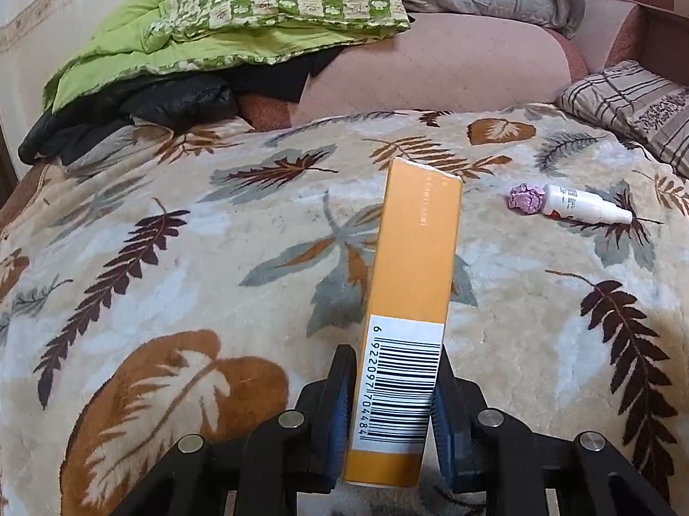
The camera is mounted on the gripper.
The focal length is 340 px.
Input: Depth to the orange carton, please. Use mm. Answer in a sentence.
Output: It's 95 millimetres away.
Input: Edge to edge, how wide is the orange carton? Use mm. Tell me briefly.
Output: Something like 23 millimetres.
